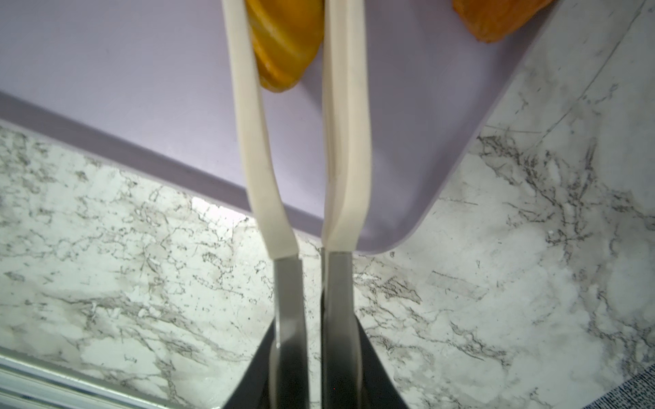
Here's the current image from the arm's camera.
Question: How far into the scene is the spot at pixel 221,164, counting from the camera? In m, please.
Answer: 0.132 m

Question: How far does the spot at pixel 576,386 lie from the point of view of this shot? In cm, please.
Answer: 25.5 cm

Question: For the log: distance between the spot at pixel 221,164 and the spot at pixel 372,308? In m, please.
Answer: 0.154 m

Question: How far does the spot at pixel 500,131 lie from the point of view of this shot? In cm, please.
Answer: 14.1 cm

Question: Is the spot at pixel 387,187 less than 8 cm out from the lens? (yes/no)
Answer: No

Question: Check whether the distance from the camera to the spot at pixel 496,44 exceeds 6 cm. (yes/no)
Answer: Yes

